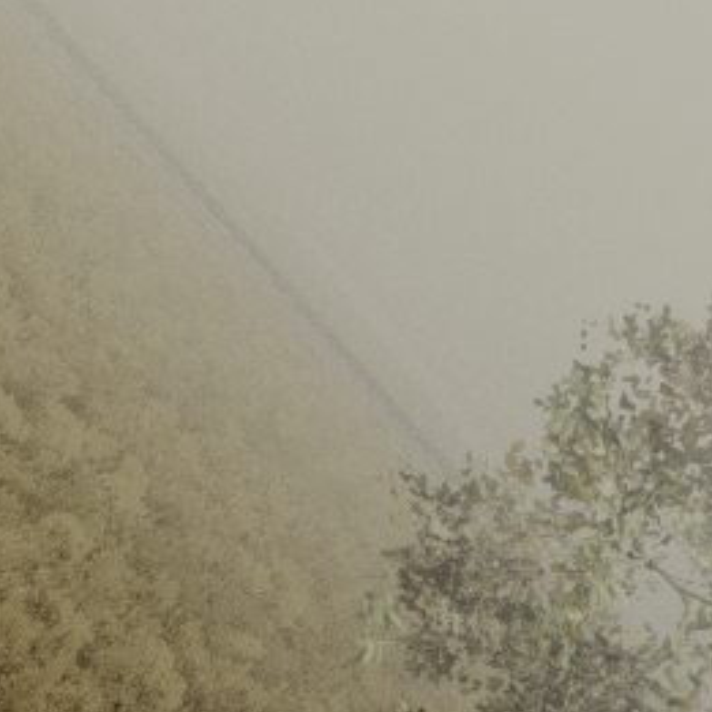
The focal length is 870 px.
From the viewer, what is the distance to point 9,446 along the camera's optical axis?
34.5 ft

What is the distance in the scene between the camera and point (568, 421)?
9.72 meters

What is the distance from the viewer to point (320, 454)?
74.5ft

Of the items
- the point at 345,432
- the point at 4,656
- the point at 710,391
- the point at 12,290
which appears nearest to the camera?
the point at 4,656

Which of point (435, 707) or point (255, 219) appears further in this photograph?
point (255, 219)

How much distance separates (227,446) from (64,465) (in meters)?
4.74

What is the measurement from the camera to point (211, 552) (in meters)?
12.4

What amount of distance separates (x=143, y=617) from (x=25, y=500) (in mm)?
1839

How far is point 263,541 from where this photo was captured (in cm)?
1513

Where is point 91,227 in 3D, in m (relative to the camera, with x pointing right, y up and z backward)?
(-5.48, 2.81, -19.10)

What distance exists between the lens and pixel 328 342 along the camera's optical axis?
1279 inches

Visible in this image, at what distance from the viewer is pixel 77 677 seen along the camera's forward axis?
8.26 metres

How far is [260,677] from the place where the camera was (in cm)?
1202

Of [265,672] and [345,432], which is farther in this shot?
[345,432]

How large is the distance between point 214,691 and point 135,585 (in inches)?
67.4

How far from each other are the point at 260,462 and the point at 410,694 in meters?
5.03

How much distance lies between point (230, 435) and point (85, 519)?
6.17m

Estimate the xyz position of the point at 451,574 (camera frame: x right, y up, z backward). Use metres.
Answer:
(1.22, -2.63, -10.96)

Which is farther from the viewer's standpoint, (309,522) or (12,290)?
(309,522)

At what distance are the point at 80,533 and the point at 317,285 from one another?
33.5 m

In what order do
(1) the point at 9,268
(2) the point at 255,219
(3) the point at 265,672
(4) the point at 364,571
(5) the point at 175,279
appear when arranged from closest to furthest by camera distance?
(3) the point at 265,672 → (1) the point at 9,268 → (4) the point at 364,571 → (5) the point at 175,279 → (2) the point at 255,219

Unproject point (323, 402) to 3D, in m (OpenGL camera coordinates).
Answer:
(-0.83, -1.22, -25.78)
